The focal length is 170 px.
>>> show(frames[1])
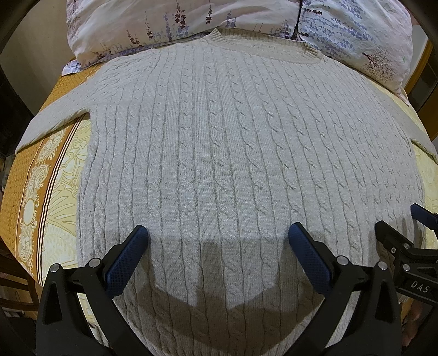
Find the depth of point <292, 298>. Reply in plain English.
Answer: The estimated depth of point <292, 298> from the camera is 8.4 centimetres.
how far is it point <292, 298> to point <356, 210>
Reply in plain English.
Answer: In the real scene, point <292, 298> and point <356, 210> are separated by 8.8 centimetres, point to point.
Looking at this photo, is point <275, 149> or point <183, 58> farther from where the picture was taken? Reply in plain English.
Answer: As for point <275, 149> and point <183, 58>, the farther away is point <183, 58>.
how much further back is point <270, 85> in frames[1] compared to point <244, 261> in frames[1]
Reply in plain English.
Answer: From the viewpoint, point <270, 85> in frames[1] is farther than point <244, 261> in frames[1] by approximately 7.2 centimetres.
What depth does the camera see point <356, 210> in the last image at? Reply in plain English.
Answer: Point <356, 210> in the last image is at a depth of 10.6 centimetres.
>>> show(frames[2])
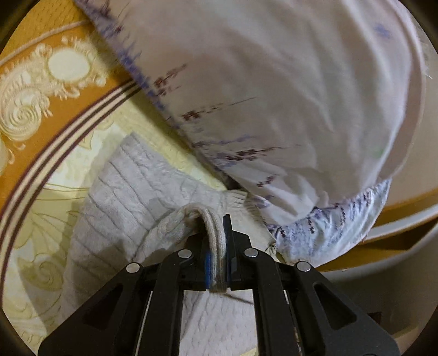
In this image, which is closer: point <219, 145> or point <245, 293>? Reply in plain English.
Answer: Point <219, 145> and point <245, 293> differ in depth, and the closer of them is point <219, 145>.
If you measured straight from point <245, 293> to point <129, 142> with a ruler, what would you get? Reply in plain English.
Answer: Straight-line distance, point <245, 293> to point <129, 142>: 24.9 centimetres.
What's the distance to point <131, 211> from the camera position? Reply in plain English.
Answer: Point <131, 211> has a depth from the camera of 9.5 centimetres.
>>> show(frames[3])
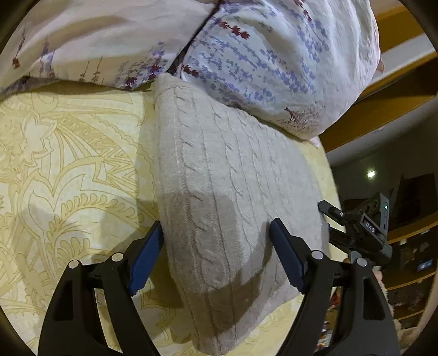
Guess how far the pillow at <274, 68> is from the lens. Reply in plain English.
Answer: The distance from the camera to the pillow at <274, 68> comes out to 15.1 centimetres.
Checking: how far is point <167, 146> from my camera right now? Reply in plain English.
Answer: The distance from the camera to point <167, 146> comes out to 10.9 centimetres.
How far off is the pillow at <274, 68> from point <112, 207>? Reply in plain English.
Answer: The pillow at <274, 68> lies at a distance from point <112, 207> of about 20.4 centimetres.
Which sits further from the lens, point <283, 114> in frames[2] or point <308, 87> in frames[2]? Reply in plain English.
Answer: Given point <308, 87> in frames[2] and point <283, 114> in frames[2], the farther one from the lens is point <283, 114> in frames[2].
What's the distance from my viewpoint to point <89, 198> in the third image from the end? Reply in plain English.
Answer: The z-distance from the camera to point <89, 198> in the third image from the end is 11.0 centimetres.
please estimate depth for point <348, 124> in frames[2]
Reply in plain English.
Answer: From the lens, point <348, 124> in frames[2] is about 9.5 centimetres away.
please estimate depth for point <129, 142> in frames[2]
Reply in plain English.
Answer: From where the picture was taken, point <129, 142> in frames[2] is about 9.8 centimetres away.
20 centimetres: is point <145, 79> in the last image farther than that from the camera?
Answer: no
